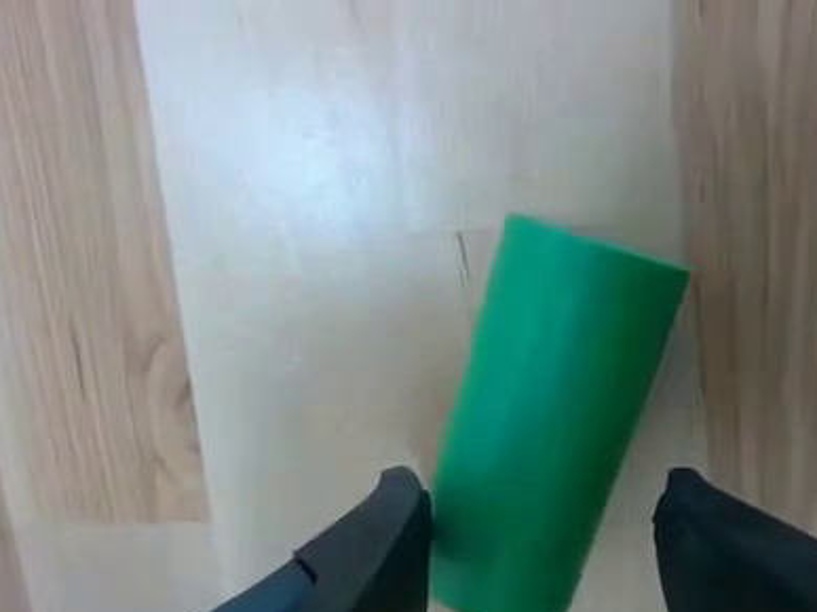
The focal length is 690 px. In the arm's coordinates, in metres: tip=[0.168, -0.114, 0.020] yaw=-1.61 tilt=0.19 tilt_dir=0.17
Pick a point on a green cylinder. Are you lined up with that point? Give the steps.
Green cylinder: pixel (552, 418)
Going straight down, the gripper lands at: (540, 505)
Offset right in the picture ≈ 0.001 m
Offset up in the picture ≈ 0.016 m
Picture right, in the arm's axes = (cos(yaw), sin(yaw)) = (cos(-1.61), sin(-1.61)) = (-0.039, -0.999)
Picture up, in the arm's axes = (-sin(yaw), cos(yaw)) = (0.999, -0.039)
Move = offset right · picture right + offset up · picture up = 0.001 · (-0.039, -0.999) + 0.016 · (0.999, -0.039) = (0.016, -0.002) m
Target = tip + move = (0.168, -0.114) + (0.016, -0.002) = (0.184, -0.116) m
Length of the move = √(0.016² + (-0.002)²) = 0.016 m
Lined up (within 0.02 m)? 0.016 < 0.02, so yes
